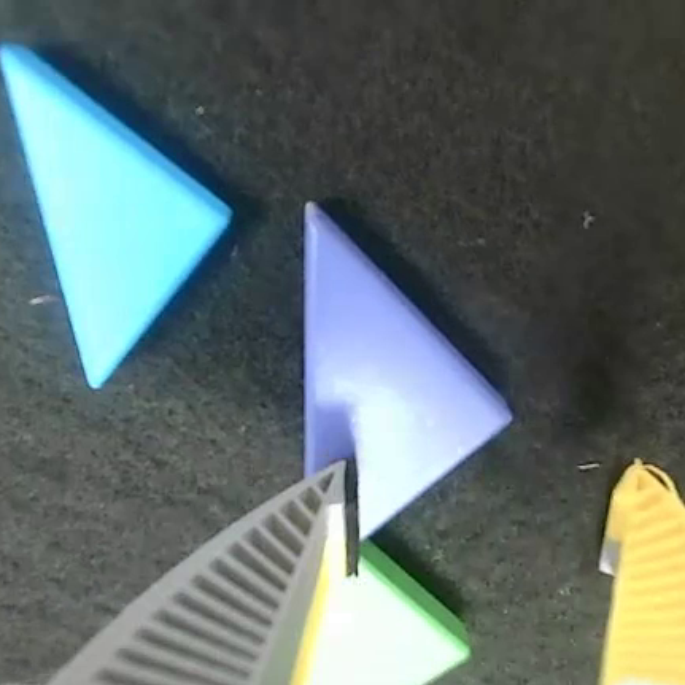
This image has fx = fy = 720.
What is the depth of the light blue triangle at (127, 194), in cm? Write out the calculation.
Actual size ~ 2.0 cm
Edges: (42, 218), (191, 177)
Size in pixels = sqrt((191 - 42)**2 + (218 - 177)**2) = 155 px
Distance from the camera = focal length * actual size / size in pixels = 720 * 2.0 / 155 = 9.3 cm
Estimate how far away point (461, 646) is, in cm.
13.4
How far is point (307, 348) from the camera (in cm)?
11.3
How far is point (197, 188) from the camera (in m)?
0.100
